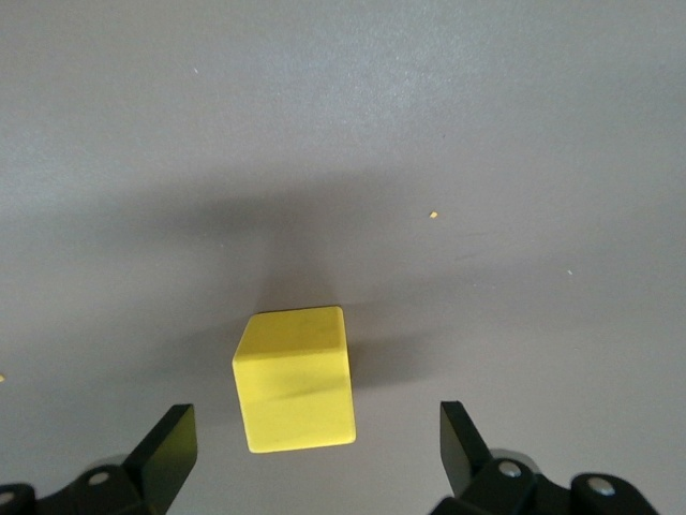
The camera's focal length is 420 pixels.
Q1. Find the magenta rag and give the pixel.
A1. not found

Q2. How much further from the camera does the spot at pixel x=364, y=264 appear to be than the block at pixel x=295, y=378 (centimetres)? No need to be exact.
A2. 3 cm

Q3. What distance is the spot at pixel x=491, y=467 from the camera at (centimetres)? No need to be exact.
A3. 11 cm

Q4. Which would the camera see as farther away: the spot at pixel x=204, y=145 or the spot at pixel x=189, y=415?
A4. the spot at pixel x=204, y=145

